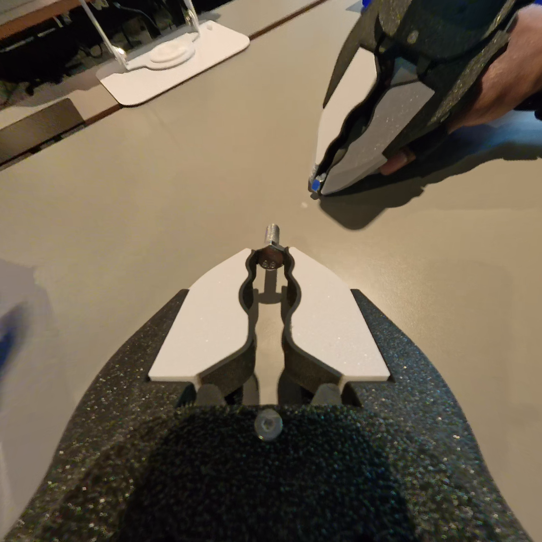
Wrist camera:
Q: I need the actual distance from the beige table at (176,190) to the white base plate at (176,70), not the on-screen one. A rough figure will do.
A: 25cm.
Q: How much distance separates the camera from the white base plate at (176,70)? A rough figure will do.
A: 35cm.
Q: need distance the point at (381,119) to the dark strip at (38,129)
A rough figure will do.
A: 46cm.
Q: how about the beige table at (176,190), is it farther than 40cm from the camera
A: No.
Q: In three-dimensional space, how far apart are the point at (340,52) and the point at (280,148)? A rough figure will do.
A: 9cm.
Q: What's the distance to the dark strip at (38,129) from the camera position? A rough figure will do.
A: 33cm.
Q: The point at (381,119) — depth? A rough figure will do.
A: 16cm.
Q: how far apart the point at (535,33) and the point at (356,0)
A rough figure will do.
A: 38cm.
